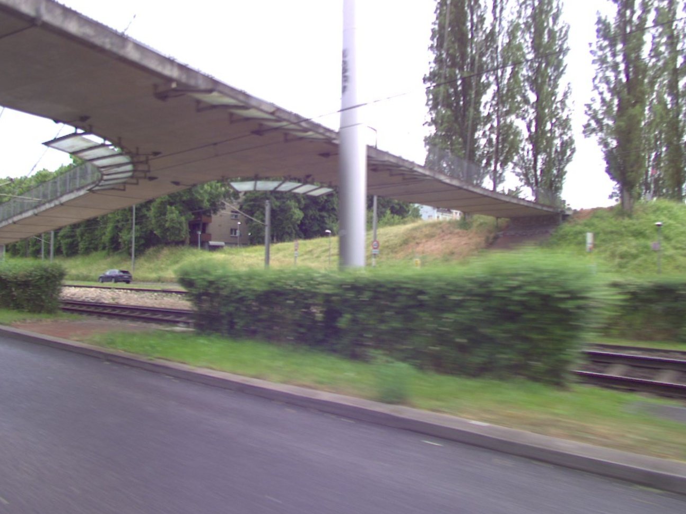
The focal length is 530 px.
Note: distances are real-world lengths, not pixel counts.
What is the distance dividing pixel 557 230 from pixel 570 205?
3.59m

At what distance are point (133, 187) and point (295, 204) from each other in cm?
4805

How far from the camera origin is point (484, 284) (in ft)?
20.8

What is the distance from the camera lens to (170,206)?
6305cm

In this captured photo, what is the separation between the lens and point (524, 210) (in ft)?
128

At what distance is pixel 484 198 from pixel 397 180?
8999 mm

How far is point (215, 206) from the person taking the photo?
72.7 metres

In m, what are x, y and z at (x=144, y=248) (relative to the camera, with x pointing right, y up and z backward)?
(-25.12, 1.08, -65.10)

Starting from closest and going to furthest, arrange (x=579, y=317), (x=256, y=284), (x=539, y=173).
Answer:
(x=579, y=317), (x=256, y=284), (x=539, y=173)

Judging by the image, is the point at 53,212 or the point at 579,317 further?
the point at 53,212

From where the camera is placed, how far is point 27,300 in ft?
48.6

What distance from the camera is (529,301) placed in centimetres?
604

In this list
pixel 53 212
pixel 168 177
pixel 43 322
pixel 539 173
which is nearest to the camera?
pixel 43 322

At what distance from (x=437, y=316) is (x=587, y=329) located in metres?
1.68

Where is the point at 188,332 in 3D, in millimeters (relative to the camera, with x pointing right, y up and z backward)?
(-2949, -1394, -9865)

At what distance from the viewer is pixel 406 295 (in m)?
7.12

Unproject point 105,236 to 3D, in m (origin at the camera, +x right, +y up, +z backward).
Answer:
(-34.34, 2.91, -74.17)

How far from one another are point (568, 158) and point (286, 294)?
57.3 meters

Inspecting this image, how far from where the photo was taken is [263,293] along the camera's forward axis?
879 cm

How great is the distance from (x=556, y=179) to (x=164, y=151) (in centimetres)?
5107

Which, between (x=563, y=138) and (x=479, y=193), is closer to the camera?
(x=479, y=193)

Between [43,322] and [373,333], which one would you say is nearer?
[373,333]

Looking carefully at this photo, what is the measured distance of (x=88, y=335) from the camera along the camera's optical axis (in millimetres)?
9057
